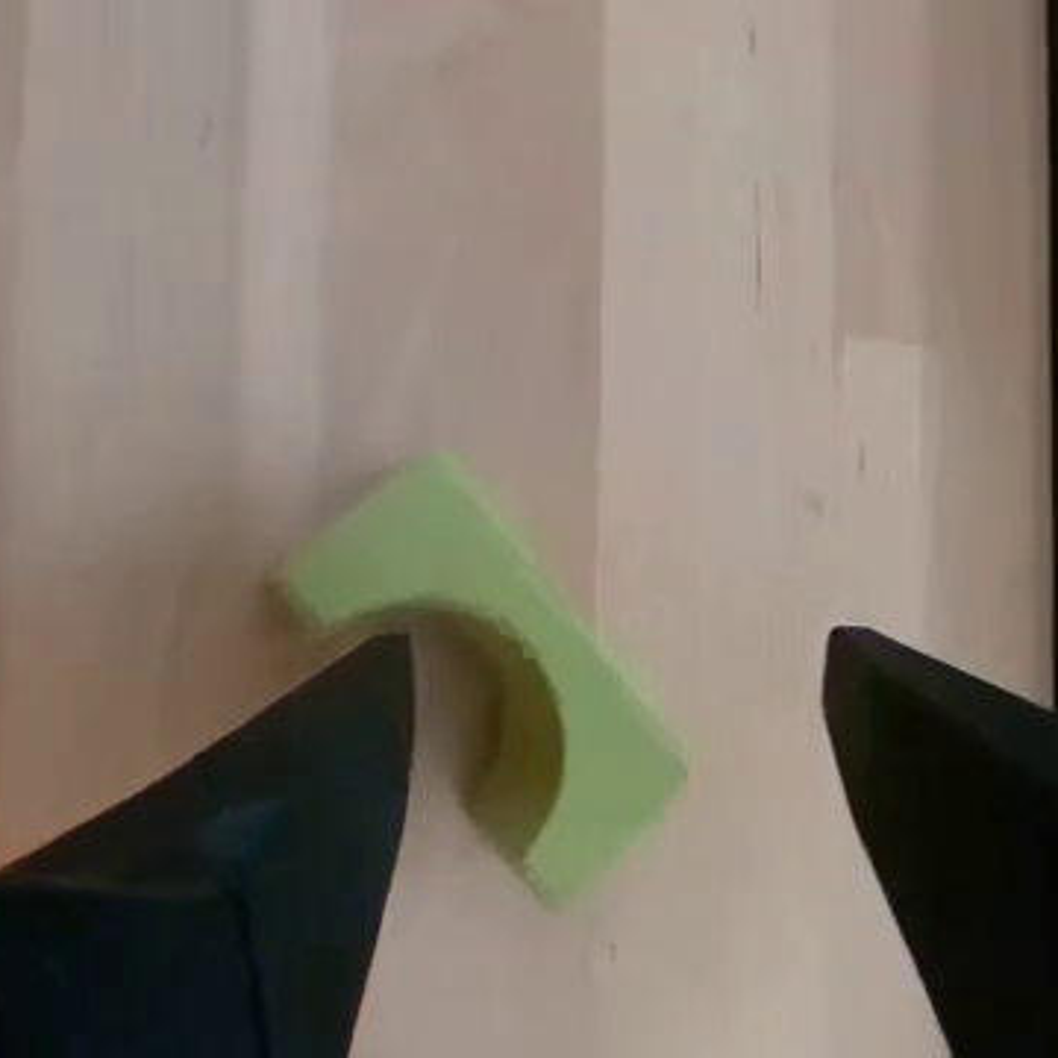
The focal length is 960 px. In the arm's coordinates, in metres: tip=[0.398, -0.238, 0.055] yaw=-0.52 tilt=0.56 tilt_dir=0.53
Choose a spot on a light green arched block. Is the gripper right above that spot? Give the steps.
Light green arched block: at (421, 553)
Spot straight below the gripper: (542, 681)
Error right in the picture ~ -0.018 m
Error up in the picture ~ 0.017 m
Picture right, in the arm's axes = (cos(yaw), sin(yaw)) = (cos(-0.52), sin(-0.52)) = (0.868, -0.497)
Picture up, in the arm's axes = (-sin(yaw), cos(yaw)) = (0.497, 0.868)
Move = error right * picture right + error up * picture up = -0.018 * (0.868, -0.497) + 0.017 * (0.497, 0.868) = (-0.007, 0.024) m
Goal = tip + move = (0.398, -0.238) + (-0.007, 0.024) = (0.391, -0.214) m
Distance to move = sqrt((-0.007)**2 + 0.024**2) = 0.025 m
Lined up (within 0.02 m)? 0.025 >= 0.02, so no
